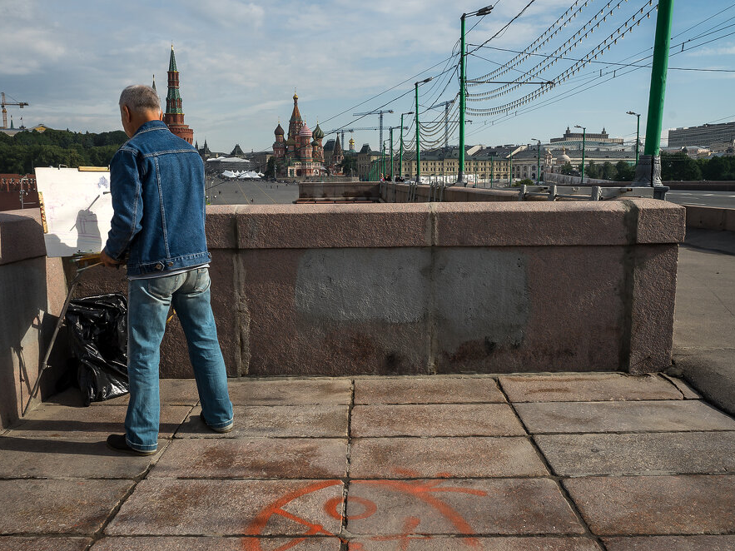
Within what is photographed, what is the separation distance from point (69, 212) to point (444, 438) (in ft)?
9.13

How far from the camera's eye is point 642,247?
4529 mm

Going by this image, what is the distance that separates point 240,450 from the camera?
342 centimetres

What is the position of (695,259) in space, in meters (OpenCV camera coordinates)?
(5.57, -0.27, 10.87)

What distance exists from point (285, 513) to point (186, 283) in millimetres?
1388

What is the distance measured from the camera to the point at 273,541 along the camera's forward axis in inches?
100

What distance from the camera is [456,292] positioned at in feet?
15.0

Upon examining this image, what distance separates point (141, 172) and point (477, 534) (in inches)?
94.7

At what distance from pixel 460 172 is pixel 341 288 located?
24465 mm

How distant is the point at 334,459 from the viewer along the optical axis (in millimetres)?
3301

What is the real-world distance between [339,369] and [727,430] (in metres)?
2.47

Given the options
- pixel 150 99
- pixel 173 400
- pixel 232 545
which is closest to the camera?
pixel 232 545

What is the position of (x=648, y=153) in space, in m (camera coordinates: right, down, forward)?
(4.49, -1.94, 10.23)

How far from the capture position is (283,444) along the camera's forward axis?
349 centimetres

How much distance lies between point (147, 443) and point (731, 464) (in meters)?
3.00

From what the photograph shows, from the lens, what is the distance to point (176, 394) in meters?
4.34

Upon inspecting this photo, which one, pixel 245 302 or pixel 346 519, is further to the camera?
pixel 245 302

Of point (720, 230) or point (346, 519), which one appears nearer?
point (346, 519)

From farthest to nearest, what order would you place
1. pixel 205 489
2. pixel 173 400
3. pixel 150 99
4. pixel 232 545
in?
pixel 173 400 → pixel 150 99 → pixel 205 489 → pixel 232 545

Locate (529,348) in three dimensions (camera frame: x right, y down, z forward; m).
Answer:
(1.18, 0.53, 4.63)

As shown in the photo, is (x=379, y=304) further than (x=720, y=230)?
No

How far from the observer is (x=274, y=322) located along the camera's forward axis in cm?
454

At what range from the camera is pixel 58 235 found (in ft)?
13.4
